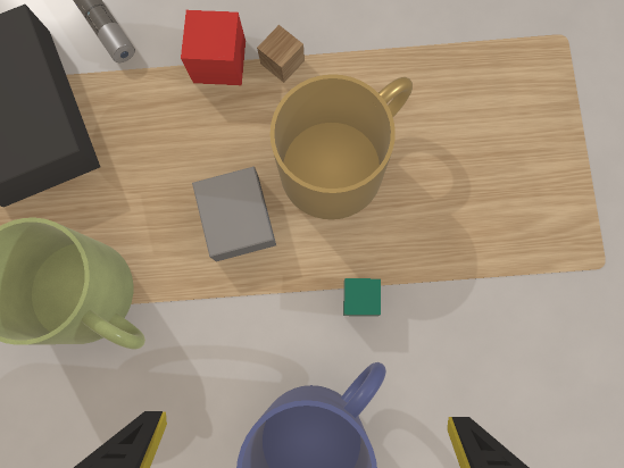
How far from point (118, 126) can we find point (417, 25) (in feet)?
0.892

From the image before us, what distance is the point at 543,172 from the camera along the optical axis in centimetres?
44.9

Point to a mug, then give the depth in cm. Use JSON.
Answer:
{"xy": [312, 453], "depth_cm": 40.7}

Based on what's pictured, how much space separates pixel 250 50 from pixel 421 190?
191mm

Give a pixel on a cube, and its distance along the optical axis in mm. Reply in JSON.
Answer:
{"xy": [362, 297], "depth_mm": 406}

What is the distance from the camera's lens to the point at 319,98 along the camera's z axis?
41.0cm

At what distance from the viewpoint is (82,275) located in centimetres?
43.7

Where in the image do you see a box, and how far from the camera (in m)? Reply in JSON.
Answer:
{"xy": [14, 109], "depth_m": 0.426}

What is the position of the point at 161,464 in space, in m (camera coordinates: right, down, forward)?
(-0.115, 0.176, 0.412)

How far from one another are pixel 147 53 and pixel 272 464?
1.172 ft

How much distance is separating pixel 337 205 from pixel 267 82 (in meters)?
0.142

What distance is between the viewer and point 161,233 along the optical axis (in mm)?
447

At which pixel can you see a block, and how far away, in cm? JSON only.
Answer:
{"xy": [233, 214], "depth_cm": 42.0}

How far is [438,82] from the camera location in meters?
0.466

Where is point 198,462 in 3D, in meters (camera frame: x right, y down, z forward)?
(-0.087, 0.175, 0.412)

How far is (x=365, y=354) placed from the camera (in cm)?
42.4

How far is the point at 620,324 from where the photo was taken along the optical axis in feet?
1.392

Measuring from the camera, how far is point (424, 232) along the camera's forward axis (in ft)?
1.448
